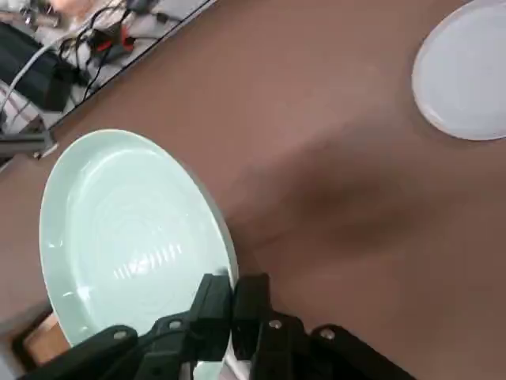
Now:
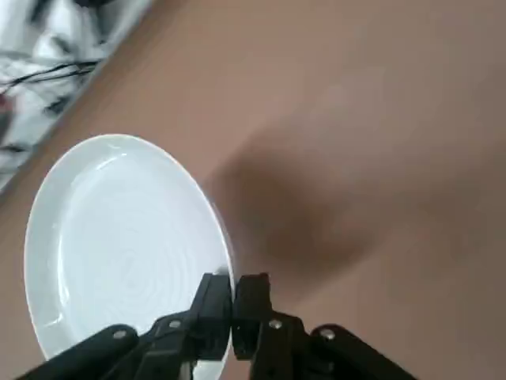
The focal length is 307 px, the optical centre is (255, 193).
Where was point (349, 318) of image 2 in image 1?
[438, 213]
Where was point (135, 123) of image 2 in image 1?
[296, 17]
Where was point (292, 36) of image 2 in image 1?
out of view
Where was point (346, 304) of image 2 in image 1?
[439, 202]
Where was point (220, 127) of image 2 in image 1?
[377, 37]
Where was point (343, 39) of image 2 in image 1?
out of view
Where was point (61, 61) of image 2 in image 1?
out of view
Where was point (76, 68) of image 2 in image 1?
out of view
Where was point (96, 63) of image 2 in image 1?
out of view
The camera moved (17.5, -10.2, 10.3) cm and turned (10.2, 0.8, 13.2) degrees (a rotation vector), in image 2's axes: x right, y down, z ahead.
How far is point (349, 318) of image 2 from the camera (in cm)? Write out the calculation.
Same point in image 1: (438, 213)
Lens distortion: small
Corrected for the turn = (438, 213) rotated by (-10.2, -0.8, -13.2) degrees = (441, 225)
Shift in y = 225 − 318 = -93 px
Pixels from centre = 225 − 193 = 32 px
Depth = (focal length × move down − pixels from centre × move ahead) ÷ shift = (307 × (-10.2) − 32 × 10.3) ÷ (-93) = (-3131.4 − 329.6) ÷ (-93) = -3461 ÷ (-93) = 37.2 cm
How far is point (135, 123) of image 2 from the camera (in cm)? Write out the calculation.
Same point in image 1: (296, 17)
Lens distortion: small
Corrected for the turn = (296, 17) rotated by (-10.2, -0.8, -13.2) degrees = (257, 80)
Shift in x = 257 − 135 = 122 px
Pixels from centre = 257 − 255 = 2 px
Depth = (focal length × move right − pixels from centre × move ahead) ÷ shift = (307 × 17.5 − 2 × 10.3) ÷ 122 = (5372.5 − 20.6) ÷ 122 = 5351.9 ÷ 122 = 43.9 cm
